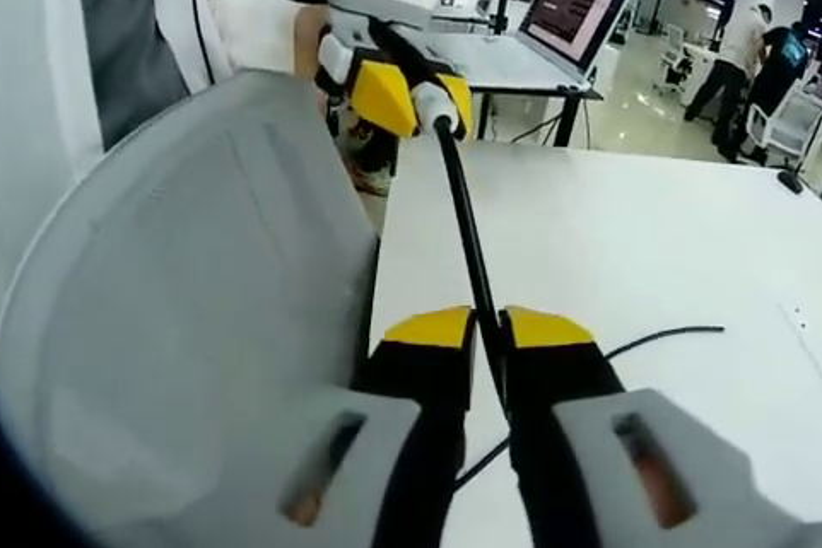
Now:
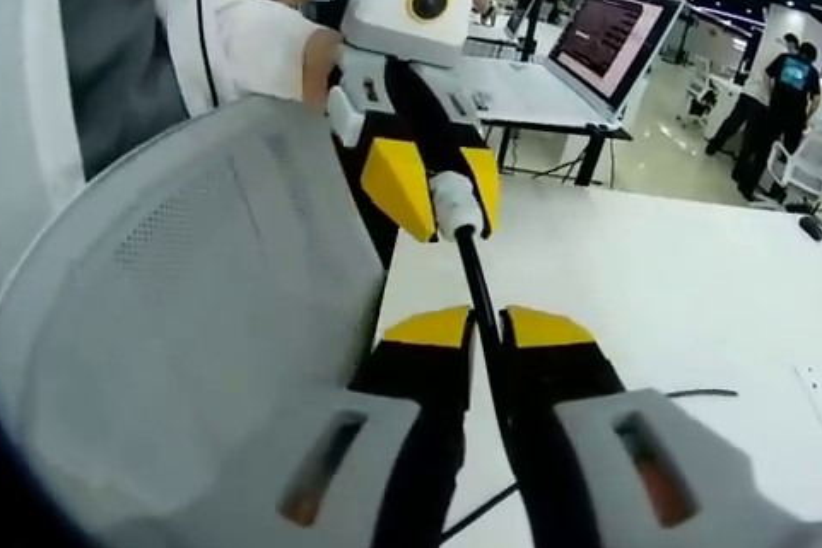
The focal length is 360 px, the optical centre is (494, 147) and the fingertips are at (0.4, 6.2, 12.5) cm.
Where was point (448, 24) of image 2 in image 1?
out of view
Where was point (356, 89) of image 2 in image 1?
[345, 35]
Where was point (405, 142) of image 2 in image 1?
[390, 65]
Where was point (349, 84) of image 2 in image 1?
[338, 33]
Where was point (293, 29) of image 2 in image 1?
[281, 8]
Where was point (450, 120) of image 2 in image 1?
[425, 58]
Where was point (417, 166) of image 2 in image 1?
[401, 80]
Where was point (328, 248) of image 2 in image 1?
[322, 214]
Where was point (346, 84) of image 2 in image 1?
[335, 33]
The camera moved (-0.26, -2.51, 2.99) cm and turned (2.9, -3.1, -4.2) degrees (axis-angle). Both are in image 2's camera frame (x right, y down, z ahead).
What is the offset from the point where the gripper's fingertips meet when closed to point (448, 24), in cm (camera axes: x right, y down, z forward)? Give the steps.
In image 1: out of view, so can't triangulate
Estimated depth ≈ 21.4 cm
Right of the camera ≈ -2.9 cm
Down from the camera ≈ -7.7 cm
Offset = (right, down, depth) - fingertips = (-2.9, -7.7, 21.4) - (0.4, 6.2, 12.5) = (-3.3, -13.9, 8.9) cm
Would closing now pinch that exact spot? no
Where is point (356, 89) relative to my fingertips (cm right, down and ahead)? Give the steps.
In image 1: (345, 35)
Lens distortion: too large to triangulate
Estimated depth ≈ 17.0 cm
Right of the camera ≈ -7.0 cm
Down from the camera ≈ -2.9 cm
Offset = (right, down, depth) - fingertips = (-7.0, -2.9, 17.0) - (0.4, 6.2, 12.5) = (-7.4, -9.1, 4.5) cm
Would closing now pinch that exact spot? no
